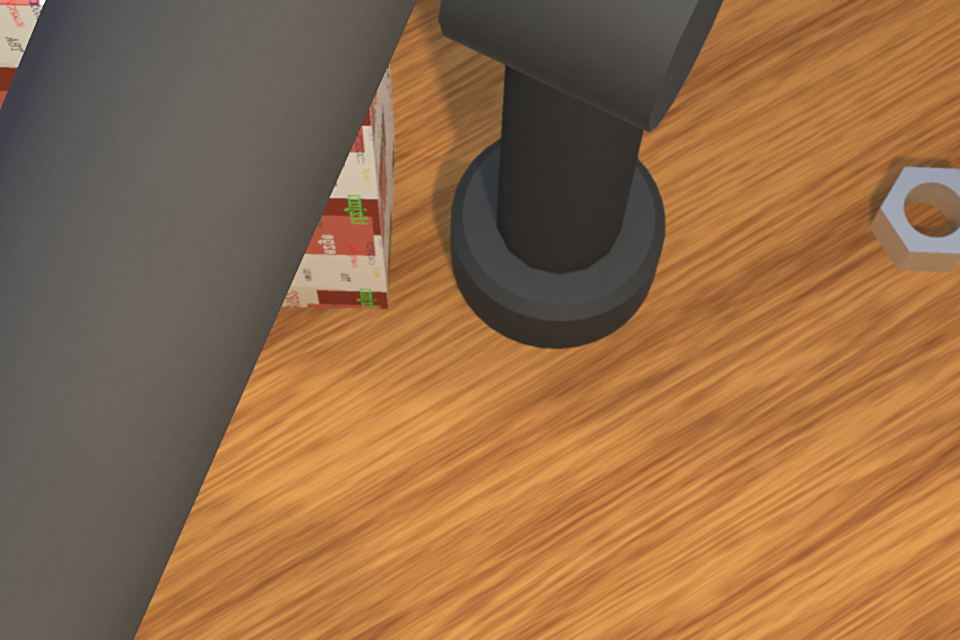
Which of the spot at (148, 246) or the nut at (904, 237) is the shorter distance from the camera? The spot at (148, 246).
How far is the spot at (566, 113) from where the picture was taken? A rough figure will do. 18 inches.
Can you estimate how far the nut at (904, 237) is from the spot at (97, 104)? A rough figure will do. 17 inches.
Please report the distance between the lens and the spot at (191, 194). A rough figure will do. 8 inches.
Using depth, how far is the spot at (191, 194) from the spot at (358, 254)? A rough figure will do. 14 inches.
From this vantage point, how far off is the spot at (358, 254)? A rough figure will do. 22 inches.
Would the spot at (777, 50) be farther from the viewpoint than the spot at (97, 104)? Yes.
